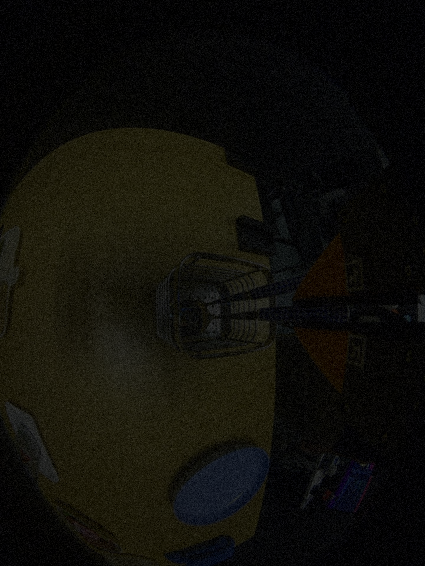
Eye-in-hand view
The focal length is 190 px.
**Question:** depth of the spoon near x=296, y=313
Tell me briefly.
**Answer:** Roughly 123 mm from the viewpoint.

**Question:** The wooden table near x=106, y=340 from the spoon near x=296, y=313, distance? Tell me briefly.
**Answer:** I get 215 mm.

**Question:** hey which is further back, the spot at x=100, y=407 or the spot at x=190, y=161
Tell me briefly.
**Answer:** The spot at x=190, y=161 is deeper.

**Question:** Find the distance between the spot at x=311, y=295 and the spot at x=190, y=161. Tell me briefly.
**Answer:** 292 mm

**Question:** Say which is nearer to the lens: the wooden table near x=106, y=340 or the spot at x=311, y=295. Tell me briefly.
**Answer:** The spot at x=311, y=295 is in front.

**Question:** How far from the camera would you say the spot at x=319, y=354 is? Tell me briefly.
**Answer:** Close to 93 mm.

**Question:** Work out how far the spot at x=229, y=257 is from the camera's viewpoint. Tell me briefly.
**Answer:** I'd estimate 166 mm.

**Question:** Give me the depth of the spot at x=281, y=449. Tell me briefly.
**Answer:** Approximately 985 mm.

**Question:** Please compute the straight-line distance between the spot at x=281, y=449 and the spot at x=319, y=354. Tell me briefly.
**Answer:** Just about 1609 mm.

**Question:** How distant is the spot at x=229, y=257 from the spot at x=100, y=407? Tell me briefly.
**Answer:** Looks like 236 mm.

